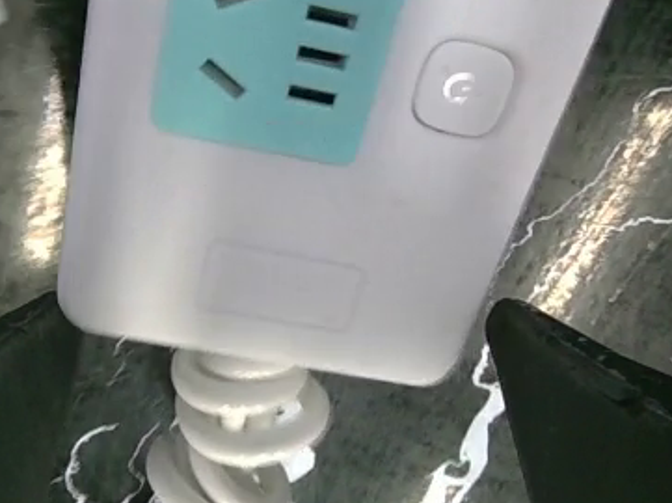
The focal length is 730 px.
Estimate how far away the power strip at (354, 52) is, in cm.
11.4
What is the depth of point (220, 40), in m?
0.108
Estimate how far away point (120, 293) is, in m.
0.129
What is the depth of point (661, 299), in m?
0.174
